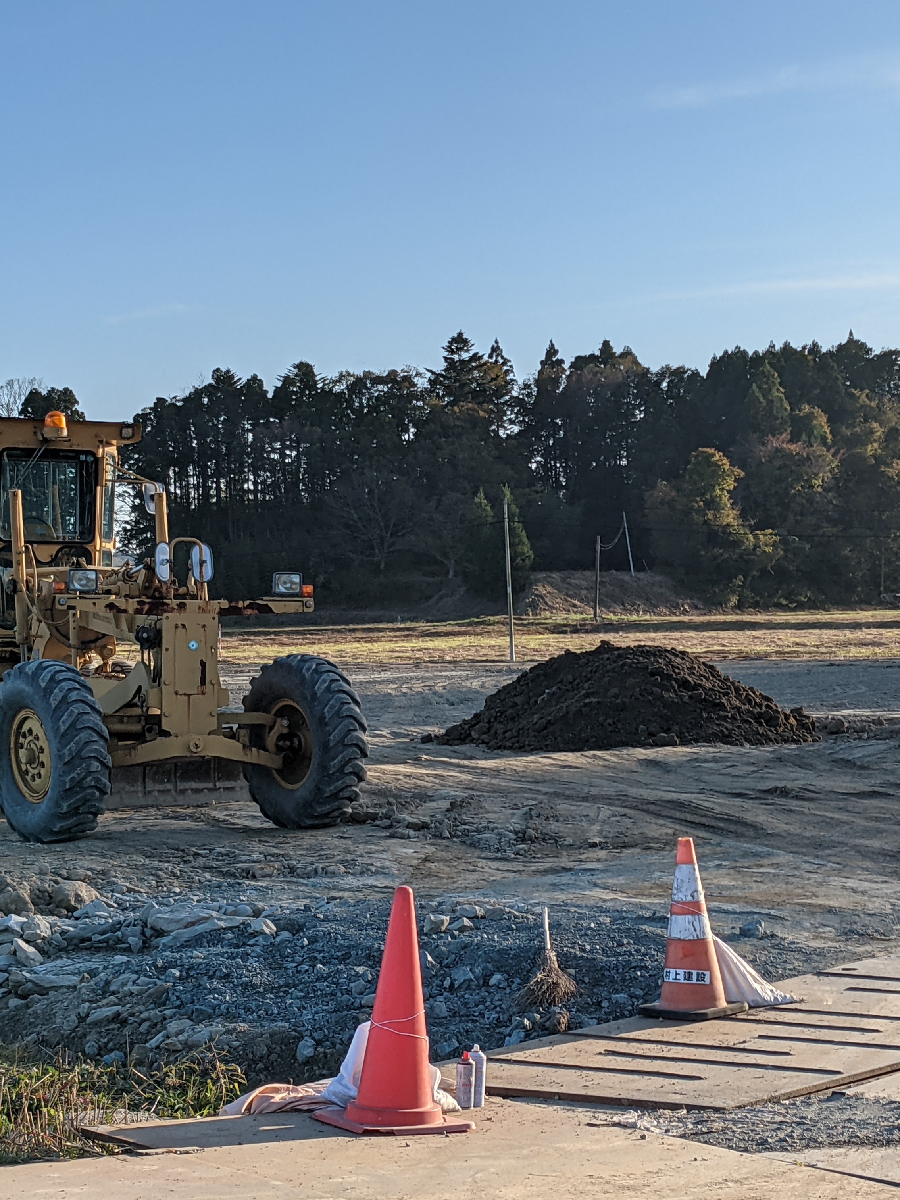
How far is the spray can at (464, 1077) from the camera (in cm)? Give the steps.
Opposite edges: (466, 1051), (464, 1109)
Physical size ≈ 19.7 cm
Size in the image = sqrt((466 - 464)^2 + (1109 - 1051)^2) = 58 px
Focal length ≈ 1580 px
Distance from the camera = focal length * physical size / size in the image = 1580 * 19.7 / 58 = 536.7 cm
